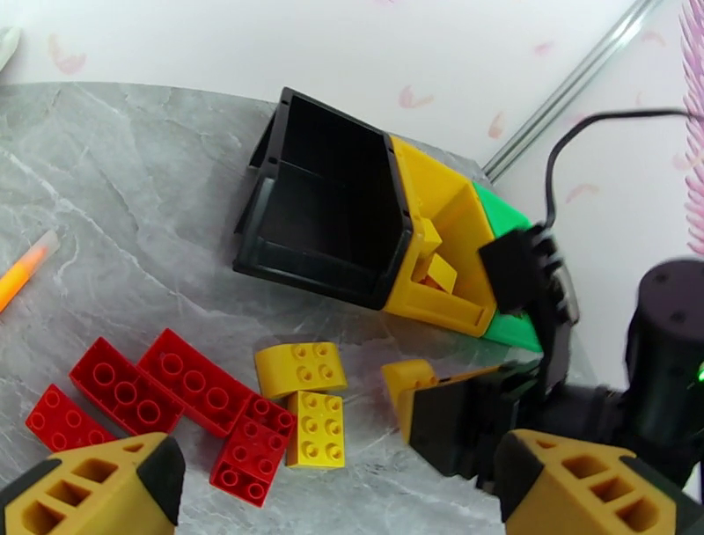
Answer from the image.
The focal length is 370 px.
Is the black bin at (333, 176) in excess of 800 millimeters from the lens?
No
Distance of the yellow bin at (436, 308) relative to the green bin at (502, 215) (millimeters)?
213 millimeters
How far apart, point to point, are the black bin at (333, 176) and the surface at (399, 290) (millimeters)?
164 millimeters
